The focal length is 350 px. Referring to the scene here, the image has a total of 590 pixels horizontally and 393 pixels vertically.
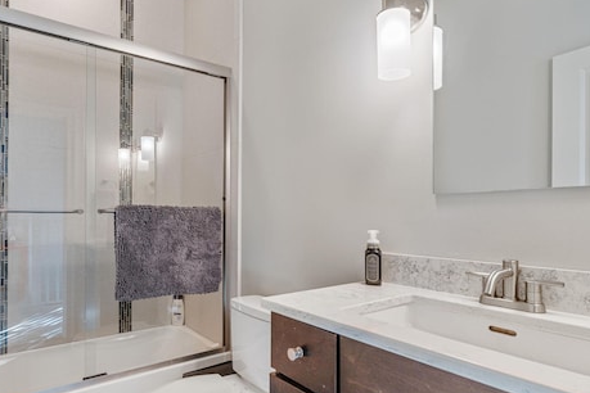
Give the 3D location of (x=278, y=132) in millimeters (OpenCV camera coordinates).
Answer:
(-86, -303, 1758)

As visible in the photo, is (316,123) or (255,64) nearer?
(316,123)

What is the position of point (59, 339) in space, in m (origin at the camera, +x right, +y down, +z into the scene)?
(-1.31, 0.80, 1.83)

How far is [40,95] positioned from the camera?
6.45ft

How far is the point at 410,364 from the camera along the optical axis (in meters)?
0.59

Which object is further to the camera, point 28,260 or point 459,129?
point 28,260

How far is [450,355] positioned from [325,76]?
4.04 ft

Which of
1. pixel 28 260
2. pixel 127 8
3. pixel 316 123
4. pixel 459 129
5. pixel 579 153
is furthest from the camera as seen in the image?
pixel 127 8

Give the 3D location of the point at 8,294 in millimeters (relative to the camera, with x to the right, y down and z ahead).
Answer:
(-1559, 535, 1798)

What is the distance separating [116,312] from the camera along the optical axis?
1999 mm

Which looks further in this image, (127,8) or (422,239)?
(127,8)

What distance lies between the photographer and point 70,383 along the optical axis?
1540 millimetres

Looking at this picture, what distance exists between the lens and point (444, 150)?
1121 millimetres

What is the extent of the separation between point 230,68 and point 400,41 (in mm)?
1176

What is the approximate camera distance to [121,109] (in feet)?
6.98

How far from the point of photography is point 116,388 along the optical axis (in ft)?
5.08

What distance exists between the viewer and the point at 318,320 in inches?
29.7

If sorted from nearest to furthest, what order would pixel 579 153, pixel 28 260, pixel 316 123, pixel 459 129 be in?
1. pixel 579 153
2. pixel 459 129
3. pixel 316 123
4. pixel 28 260

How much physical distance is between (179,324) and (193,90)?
1.42 meters

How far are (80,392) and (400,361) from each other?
5.04ft

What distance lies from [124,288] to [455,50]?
62.2 inches

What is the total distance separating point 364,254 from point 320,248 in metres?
0.25

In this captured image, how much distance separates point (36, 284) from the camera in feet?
6.09
